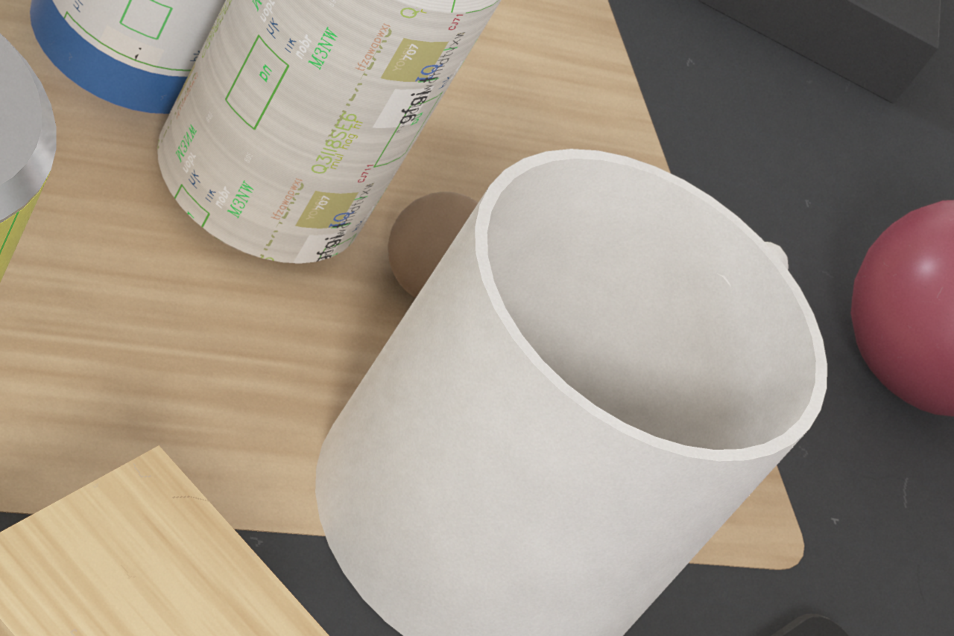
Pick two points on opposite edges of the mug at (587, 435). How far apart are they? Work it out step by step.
True span: about 8.8 cm
Edges: (404, 315), (722, 524)
Span in pixels = sqrt((722 - 404)^2 + (524 - 315)^2) = 381 px
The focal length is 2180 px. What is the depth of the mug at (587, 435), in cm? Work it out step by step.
Depth = focal length * true span / span in pixels = 2180 * 8.8 / 381 = 50.4 cm
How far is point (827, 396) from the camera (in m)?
0.652
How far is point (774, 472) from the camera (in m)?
0.619
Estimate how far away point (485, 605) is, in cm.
50.7
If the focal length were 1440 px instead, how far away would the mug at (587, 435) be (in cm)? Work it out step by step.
Depth = focal length * true span / span in pixels = 1440 * 8.8 / 381 = 33.3 cm
